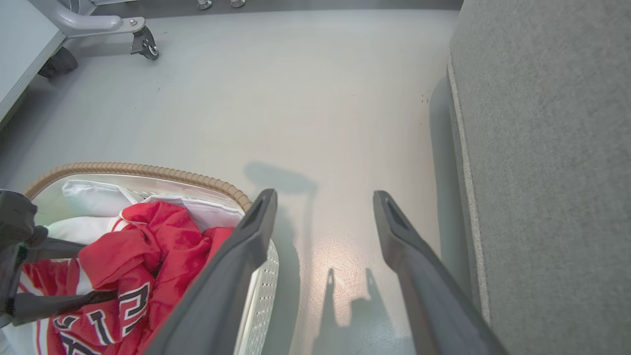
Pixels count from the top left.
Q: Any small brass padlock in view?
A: no
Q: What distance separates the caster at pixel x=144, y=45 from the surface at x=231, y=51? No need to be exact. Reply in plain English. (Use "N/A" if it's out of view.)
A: Around 0.20 m.
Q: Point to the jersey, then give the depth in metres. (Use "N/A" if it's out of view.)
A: x=122, y=276, 0.21 m
